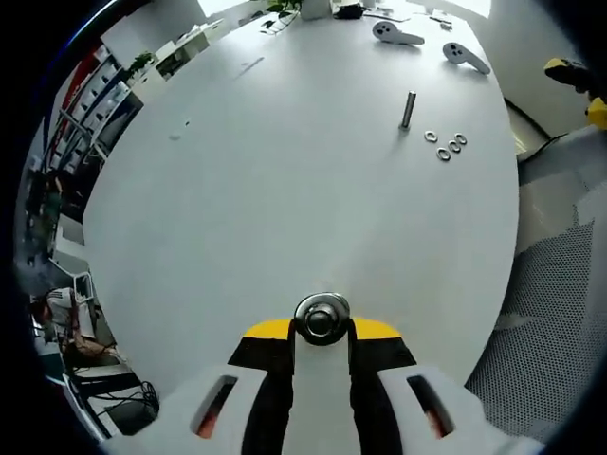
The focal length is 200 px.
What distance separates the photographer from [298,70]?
0.969 ft

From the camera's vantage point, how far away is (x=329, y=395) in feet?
0.486

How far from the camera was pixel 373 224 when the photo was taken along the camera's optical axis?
19.1 centimetres

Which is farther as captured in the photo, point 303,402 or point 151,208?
point 151,208

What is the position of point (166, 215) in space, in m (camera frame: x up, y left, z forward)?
(0.022, 0.234, 0.242)

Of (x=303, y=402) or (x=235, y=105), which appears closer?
(x=303, y=402)

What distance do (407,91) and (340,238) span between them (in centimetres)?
26.4

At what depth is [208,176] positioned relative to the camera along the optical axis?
245 millimetres

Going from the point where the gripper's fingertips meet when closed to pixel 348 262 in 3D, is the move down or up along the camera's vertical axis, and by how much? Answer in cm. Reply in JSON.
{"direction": "up", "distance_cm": 2.1}

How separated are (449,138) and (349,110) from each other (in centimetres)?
14.3

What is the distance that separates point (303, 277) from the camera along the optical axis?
0.187 m

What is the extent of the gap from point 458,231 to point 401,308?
100 millimetres

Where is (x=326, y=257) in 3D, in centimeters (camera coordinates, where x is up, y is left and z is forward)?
(-2.6, -0.7, 18.9)

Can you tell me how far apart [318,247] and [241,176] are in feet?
0.442

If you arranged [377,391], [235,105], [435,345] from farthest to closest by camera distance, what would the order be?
[235,105]
[435,345]
[377,391]

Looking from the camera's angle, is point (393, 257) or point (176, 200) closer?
point (393, 257)

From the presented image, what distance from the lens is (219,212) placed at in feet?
0.734

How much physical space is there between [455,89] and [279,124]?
0.328 m

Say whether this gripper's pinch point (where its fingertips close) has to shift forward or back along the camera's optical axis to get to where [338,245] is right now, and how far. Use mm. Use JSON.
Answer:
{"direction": "forward", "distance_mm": 67}

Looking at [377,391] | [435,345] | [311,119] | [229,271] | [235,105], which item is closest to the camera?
[377,391]

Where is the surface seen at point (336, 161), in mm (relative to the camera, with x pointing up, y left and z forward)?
(78, -19, 218)

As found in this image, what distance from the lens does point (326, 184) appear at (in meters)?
0.211

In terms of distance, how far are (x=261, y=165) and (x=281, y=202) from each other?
0.204ft

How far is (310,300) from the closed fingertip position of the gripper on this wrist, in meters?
0.006

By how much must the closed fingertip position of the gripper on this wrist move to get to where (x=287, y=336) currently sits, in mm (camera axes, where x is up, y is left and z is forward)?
(1, 12, -41)

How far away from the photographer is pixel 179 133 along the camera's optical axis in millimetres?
302

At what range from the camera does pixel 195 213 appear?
9.08 inches
